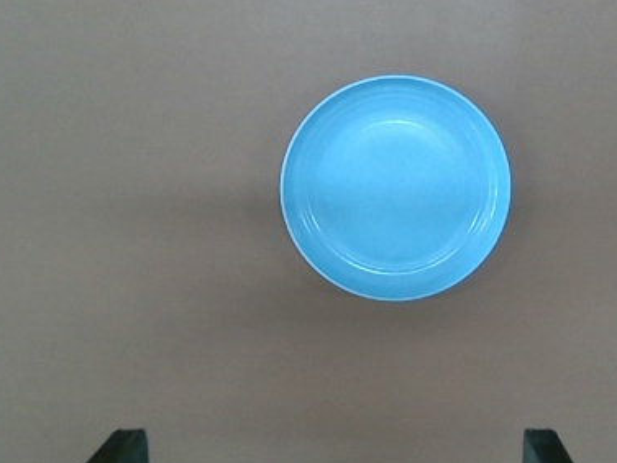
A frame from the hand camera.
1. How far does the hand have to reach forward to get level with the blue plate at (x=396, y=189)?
0.402 metres.
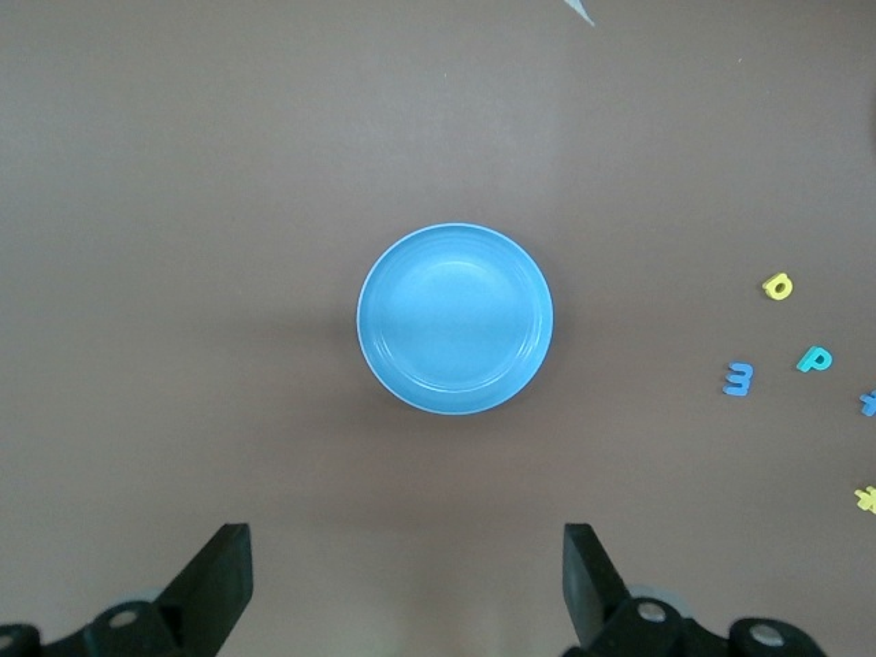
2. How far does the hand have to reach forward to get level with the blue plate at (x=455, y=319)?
0.391 metres.
